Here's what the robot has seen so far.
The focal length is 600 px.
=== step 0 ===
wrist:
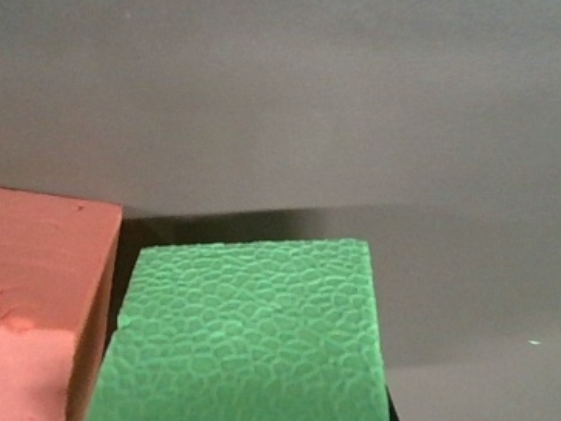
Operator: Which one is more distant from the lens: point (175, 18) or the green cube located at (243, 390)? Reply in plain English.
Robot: Point (175, 18).
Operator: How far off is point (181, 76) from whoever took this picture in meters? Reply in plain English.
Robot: Approximately 0.159m.
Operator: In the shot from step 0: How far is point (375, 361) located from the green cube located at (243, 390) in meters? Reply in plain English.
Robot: approx 0.028m
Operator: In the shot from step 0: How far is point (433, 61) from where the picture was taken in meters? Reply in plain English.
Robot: Depth: 0.160m.
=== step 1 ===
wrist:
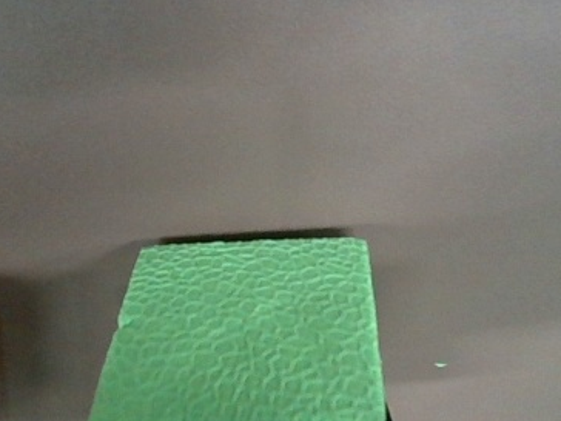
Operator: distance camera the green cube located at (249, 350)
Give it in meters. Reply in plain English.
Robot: About 0.125m from the camera.
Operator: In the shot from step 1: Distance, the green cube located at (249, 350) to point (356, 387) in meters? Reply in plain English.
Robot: Roughly 0.023m in a straight line.
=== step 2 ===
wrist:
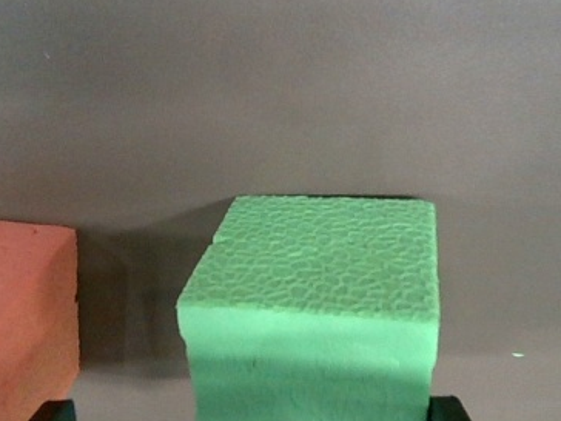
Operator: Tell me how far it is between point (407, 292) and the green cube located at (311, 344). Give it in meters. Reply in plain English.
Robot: roughly 0.025m
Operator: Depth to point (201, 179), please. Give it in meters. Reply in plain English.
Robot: Looks like 0.184m.
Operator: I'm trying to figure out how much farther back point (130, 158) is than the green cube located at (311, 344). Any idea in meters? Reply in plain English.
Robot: Approximately 0.045m.
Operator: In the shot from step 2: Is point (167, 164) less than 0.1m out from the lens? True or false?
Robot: False
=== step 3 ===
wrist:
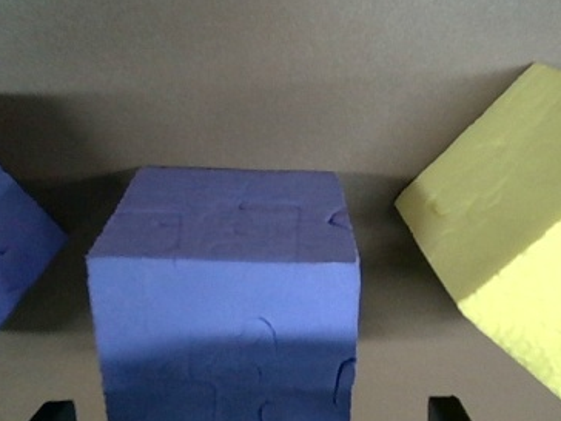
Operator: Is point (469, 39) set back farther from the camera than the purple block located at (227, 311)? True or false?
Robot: True
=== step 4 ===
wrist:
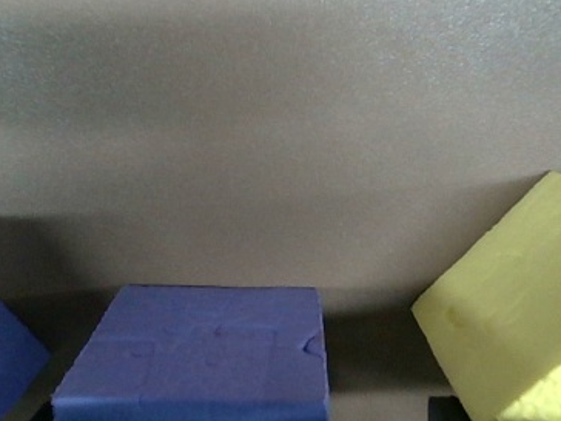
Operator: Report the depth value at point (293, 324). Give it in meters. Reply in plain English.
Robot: It's about 0.162m away.
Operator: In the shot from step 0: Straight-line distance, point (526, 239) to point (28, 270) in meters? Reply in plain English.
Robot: I'd say 0.152m.
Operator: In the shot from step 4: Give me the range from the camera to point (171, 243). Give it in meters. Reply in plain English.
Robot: It's about 0.180m away.
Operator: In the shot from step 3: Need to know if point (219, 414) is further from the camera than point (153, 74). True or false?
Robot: False
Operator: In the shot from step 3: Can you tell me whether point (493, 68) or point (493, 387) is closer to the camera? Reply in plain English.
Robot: Pretty sure it's point (493, 68).
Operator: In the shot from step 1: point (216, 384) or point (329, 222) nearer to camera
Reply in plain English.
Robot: Closer: point (216, 384)
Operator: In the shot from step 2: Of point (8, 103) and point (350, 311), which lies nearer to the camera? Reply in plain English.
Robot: The nearer one is point (350, 311).
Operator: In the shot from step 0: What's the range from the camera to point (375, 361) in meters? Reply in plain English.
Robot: Its depth is about 0.125m.
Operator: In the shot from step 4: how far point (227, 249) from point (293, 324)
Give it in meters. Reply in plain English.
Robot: It's about 0.033m.
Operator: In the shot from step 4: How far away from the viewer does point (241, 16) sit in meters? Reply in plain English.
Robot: It's 0.161m away.
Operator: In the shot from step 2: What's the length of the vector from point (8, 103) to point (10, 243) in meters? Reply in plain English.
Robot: My estimate is 0.042m.
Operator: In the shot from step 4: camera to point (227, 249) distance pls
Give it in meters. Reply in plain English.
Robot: The camera is 0.180m from point (227, 249).
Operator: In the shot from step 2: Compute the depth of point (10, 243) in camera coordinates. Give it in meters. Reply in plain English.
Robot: About 0.183m from the camera.
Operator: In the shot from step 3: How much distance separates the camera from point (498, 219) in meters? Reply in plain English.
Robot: 0.132m from the camera.
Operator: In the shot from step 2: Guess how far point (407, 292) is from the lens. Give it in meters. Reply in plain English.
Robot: Its depth is about 0.139m.
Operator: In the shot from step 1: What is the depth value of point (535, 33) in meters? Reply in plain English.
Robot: It's about 0.134m away.
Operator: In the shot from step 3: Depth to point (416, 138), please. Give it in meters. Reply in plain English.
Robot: Depth: 0.178m.
